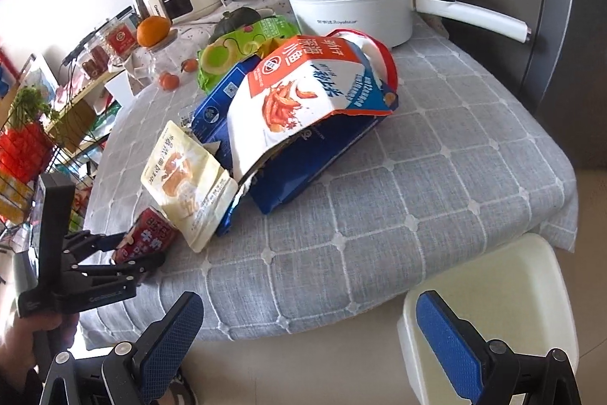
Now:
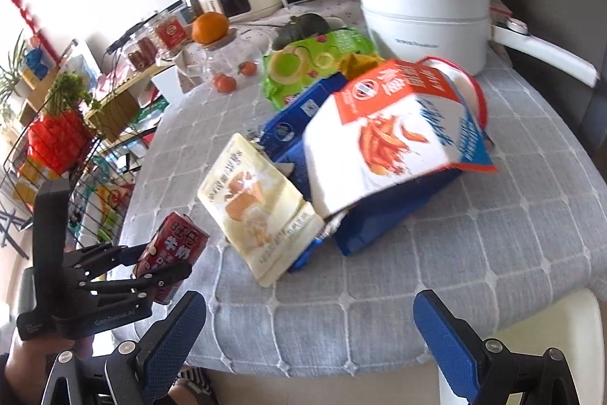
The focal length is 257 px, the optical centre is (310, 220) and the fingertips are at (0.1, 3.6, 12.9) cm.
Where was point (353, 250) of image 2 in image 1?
[272, 209]
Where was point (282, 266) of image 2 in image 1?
[209, 230]
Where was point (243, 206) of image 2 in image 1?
[175, 183]
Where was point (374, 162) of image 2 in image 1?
[273, 122]
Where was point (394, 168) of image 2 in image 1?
[288, 124]
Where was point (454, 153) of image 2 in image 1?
[341, 102]
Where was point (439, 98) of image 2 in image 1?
[336, 61]
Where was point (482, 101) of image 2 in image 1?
[391, 61]
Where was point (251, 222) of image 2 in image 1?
[182, 195]
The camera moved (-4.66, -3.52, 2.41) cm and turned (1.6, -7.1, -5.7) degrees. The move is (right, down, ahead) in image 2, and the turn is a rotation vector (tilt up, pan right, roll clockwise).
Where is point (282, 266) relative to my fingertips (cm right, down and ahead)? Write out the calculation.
In image 1: (209, 230)
Lens distortion: too large to triangulate
Estimated depth ≈ 23.8 cm
Right of the camera = (x − centre x) × depth ÷ focal length = (282 − 310) × 23.8 ÷ 257 = -2.6 cm
Down from the camera = (y − centre y) × depth ÷ focal length = (266 − 220) × 23.8 ÷ 257 = 4.3 cm
From the fingertips = (right, down, depth) − fingertips = (-2.6, 4.3, 23.8) − (0.1, 3.6, 12.9) = (-2.7, 0.7, 10.9) cm
Would closing now pinch that exact spot? no
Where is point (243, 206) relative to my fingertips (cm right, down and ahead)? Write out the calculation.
In image 1: (175, 183)
Lens distortion: too large to triangulate
Estimated depth ≈ 26.1 cm
Right of the camera ≈ -7.0 cm
Down from the camera ≈ -1.4 cm
From the fingertips = (right, down, depth) − fingertips = (-7.0, -1.4, 26.1) − (0.1, 3.6, 12.9) = (-7.1, -5.0, 13.2) cm
Would closing now pinch that exact spot? no
